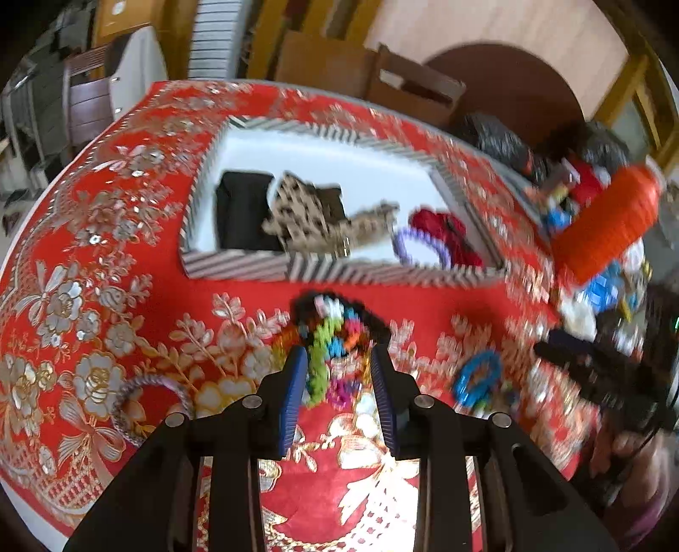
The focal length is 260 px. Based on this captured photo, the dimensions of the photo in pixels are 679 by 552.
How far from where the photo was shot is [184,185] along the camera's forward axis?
0.751ft

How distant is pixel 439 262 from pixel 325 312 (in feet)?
0.537

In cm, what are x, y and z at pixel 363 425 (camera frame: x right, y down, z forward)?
(1.7, 9.8, 16.4)

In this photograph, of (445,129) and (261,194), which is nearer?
(261,194)

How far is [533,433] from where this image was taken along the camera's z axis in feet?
0.641

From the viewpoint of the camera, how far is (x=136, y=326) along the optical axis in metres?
0.146

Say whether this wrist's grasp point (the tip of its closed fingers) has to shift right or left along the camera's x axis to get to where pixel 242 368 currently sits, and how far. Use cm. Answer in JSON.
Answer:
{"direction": "left", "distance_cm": 6.6}

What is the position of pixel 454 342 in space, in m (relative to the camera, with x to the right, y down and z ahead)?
(0.108, 0.054, 0.227)

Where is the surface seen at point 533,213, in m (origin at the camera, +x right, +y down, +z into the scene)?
(0.527, -0.195, 0.550)

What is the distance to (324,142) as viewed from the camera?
32.2 centimetres

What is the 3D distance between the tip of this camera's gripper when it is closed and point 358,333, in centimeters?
4.9

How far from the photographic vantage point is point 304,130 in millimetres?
301

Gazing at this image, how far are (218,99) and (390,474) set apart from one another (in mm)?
594

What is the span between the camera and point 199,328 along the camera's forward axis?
0.164 meters

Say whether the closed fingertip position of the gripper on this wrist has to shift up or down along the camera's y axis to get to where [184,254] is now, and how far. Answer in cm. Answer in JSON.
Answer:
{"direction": "up", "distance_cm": 5.5}

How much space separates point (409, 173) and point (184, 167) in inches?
12.48

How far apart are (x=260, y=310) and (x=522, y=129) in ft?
4.943

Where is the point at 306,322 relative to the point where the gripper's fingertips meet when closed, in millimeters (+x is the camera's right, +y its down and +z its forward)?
(-23, -9, 49)

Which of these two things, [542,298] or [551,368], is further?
[542,298]

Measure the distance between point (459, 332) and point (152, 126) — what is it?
0.506m

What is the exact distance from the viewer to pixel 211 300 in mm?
178

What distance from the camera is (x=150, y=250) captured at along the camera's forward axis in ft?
0.591

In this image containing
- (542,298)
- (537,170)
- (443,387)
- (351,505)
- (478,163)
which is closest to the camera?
(351,505)

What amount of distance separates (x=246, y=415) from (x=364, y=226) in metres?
0.197

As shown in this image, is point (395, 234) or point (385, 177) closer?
point (395, 234)

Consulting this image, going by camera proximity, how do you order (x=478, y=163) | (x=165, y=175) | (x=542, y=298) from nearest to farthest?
(x=165, y=175) < (x=542, y=298) < (x=478, y=163)

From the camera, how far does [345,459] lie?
0.147 m
